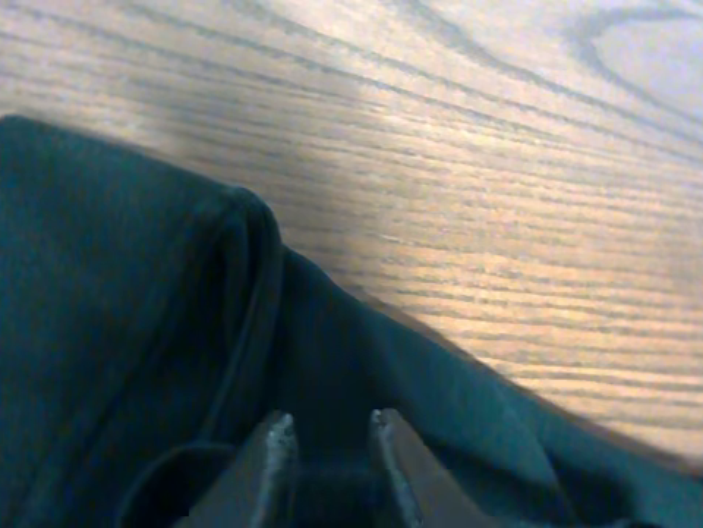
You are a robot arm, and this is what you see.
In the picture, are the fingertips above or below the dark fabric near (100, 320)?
below

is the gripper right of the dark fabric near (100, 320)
yes

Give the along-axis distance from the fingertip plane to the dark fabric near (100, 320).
3.9 centimeters

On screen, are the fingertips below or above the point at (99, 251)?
below

